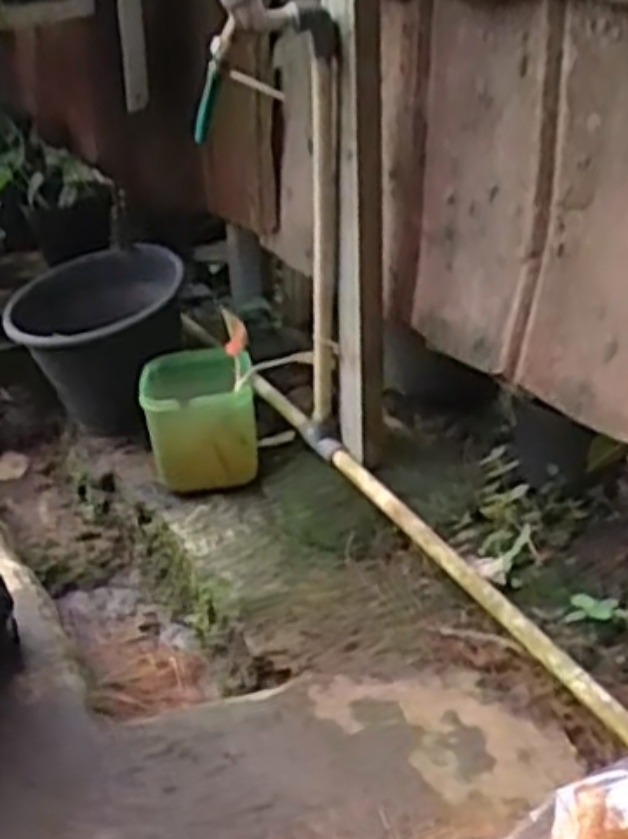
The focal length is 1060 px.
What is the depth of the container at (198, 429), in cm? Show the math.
Opposite edges: (198, 349), (198, 492)
Real size ≈ 20.2 cm
Size in pixels = 492 - 349 = 143 px
Depth = focal length * real size / size in pixels = 1060 * 20.2 / 143 = 149.7 cm
